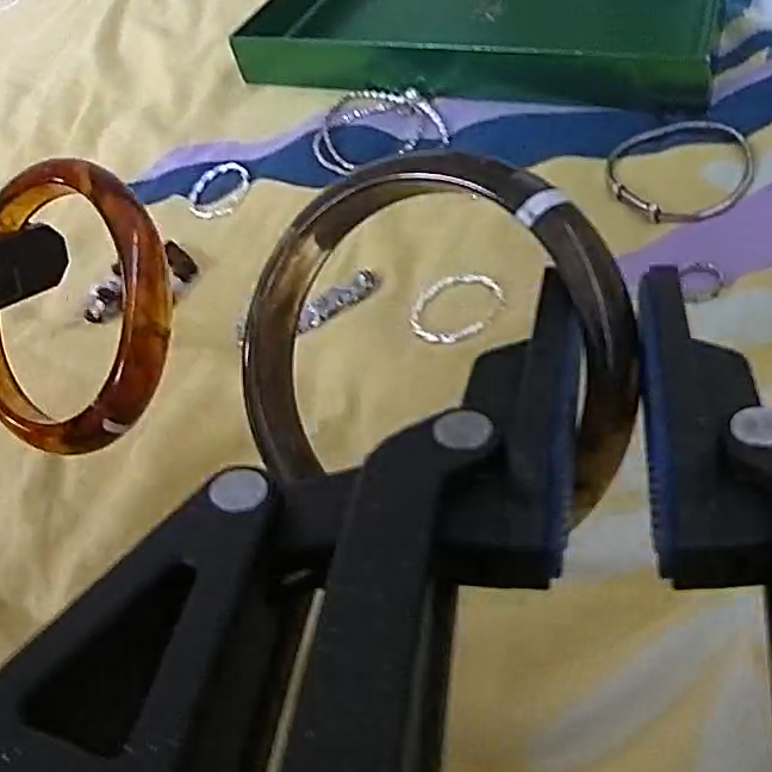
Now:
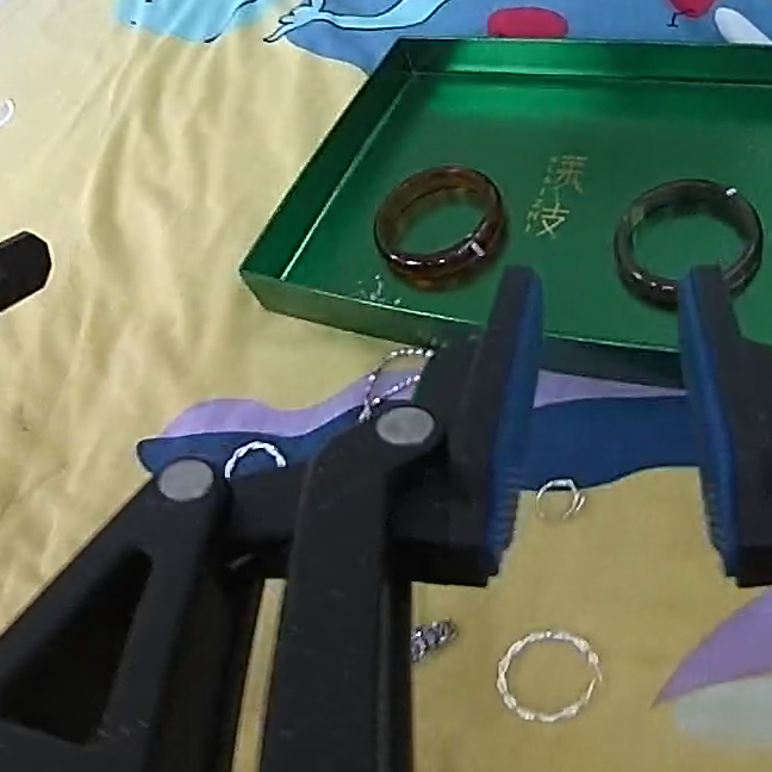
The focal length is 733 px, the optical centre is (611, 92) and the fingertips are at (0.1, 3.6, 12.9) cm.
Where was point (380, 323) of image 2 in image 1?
[345, 72]
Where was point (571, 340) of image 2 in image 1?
[498, 62]
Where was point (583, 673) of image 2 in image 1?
[487, 302]
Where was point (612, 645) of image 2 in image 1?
[516, 278]
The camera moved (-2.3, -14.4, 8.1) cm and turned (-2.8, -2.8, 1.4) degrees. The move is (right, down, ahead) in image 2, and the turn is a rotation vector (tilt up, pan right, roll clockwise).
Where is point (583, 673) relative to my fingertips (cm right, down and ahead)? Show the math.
In image 1: (487, 302)
Lens distortion: too large to triangulate
Estimated depth: about 20.9 cm
Right of the camera: about -1.0 cm
Down from the camera: about 21.7 cm
Offset = (right, down, depth) - fingertips = (-1.0, 21.7, 20.9) - (0.1, 3.6, 12.9) = (-1.1, 18.1, 8.0) cm
Is that point where the fingertips would close? no
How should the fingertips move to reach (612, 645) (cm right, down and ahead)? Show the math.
In image 1: (516, 278)
Lens distortion: too large to triangulate
Estimated depth: about 21.8 cm
Right of the camera: about 0.1 cm
Down from the camera: about 20.8 cm
Offset = (right, down, depth) - fingertips = (0.1, 20.8, 21.8) - (0.1, 3.6, 12.9) = (0.0, 17.2, 8.9) cm
Is that point where the fingertips would close? no
